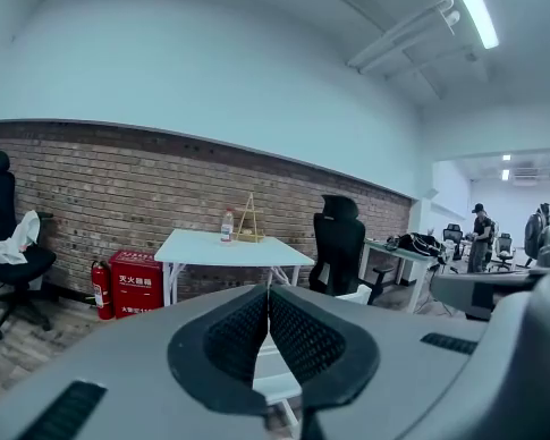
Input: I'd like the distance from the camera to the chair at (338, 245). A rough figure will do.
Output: Roughly 1.21 meters.
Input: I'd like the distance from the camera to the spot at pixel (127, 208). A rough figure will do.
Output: Roughly 1.00 meters.
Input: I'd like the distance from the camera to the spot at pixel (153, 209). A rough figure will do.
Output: Roughly 1.08 meters.
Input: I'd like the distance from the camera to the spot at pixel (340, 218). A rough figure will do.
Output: Roughly 1.16 meters.
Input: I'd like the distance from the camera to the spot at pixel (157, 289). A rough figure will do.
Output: Roughly 0.98 meters.
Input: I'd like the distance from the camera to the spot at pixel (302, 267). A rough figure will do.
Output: Roughly 1.68 meters.
